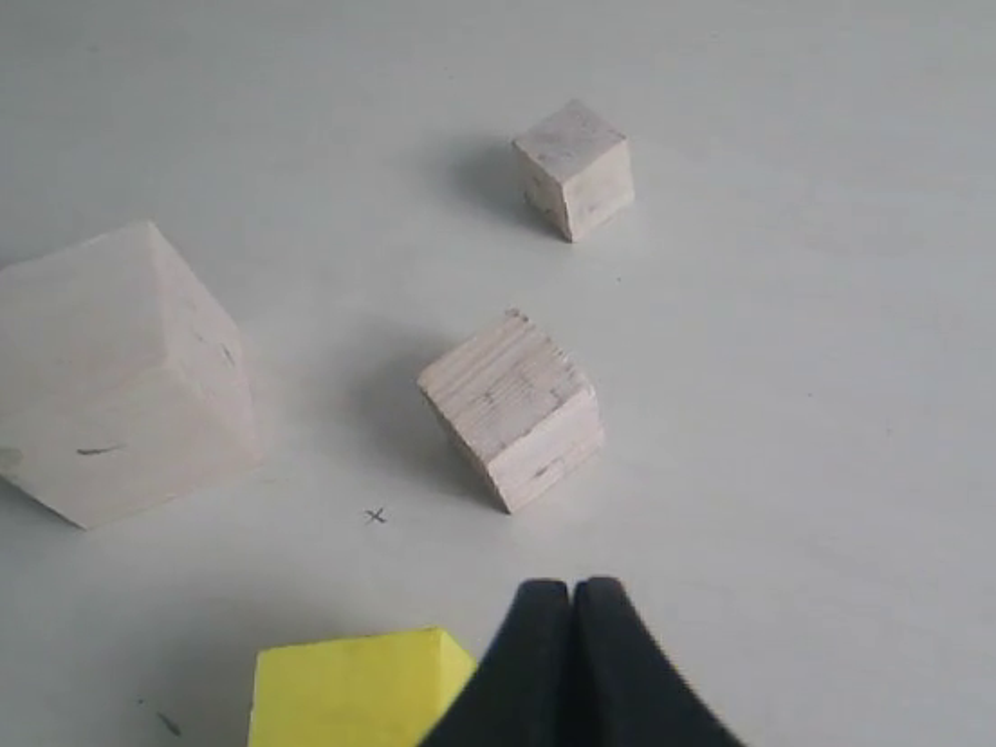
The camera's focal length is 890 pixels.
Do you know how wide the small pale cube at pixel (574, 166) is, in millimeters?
roughly 57 millimeters
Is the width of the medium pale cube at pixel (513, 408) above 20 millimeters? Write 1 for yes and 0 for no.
1
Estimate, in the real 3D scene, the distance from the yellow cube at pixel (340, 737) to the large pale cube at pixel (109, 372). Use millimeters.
roughly 159 millimeters
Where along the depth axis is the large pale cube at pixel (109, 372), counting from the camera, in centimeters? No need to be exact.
roughly 33 centimeters
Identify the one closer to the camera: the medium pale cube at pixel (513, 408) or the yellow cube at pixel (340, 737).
the yellow cube
